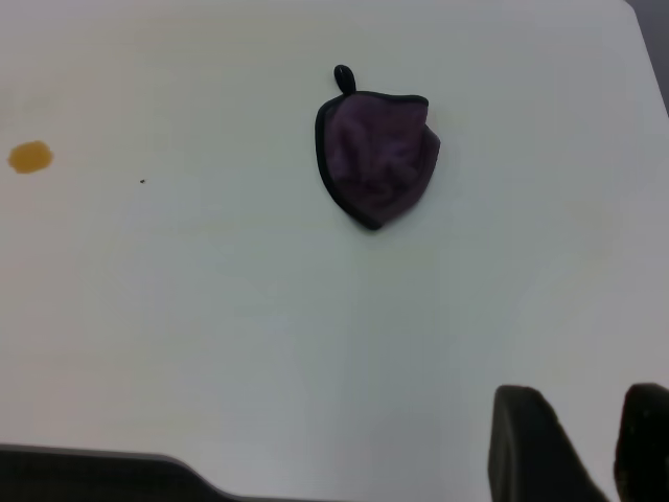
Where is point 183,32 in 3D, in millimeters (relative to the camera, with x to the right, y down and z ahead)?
(-156, -240, 687)

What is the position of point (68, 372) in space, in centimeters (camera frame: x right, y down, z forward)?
(-19.7, 8.8, 48.5)

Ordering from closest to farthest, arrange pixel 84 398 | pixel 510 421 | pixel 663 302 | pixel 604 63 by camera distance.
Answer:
pixel 510 421 < pixel 84 398 < pixel 663 302 < pixel 604 63

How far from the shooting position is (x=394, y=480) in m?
0.455

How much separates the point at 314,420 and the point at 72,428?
175 millimetres

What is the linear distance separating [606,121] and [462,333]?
0.965ft

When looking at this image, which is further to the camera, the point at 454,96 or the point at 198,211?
the point at 454,96

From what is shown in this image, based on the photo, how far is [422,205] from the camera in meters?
0.584

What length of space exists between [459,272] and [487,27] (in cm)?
32.5

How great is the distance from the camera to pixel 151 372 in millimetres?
488

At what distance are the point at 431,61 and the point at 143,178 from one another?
1.070 feet

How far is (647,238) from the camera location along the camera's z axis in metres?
0.576

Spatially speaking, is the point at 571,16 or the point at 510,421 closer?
the point at 510,421

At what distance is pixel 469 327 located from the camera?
521 millimetres

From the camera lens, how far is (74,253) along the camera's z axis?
53.9 centimetres

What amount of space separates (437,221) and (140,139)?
29.0 centimetres

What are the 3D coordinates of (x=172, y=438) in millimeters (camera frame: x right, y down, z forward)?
(-113, 132, 464)

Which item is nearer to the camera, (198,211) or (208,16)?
(198,211)

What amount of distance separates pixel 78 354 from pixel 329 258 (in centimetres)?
21.4

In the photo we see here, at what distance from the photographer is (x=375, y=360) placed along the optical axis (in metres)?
0.502

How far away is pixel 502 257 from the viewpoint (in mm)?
558

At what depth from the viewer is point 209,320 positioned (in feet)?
1.684

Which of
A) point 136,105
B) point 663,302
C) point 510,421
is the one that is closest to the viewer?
point 510,421
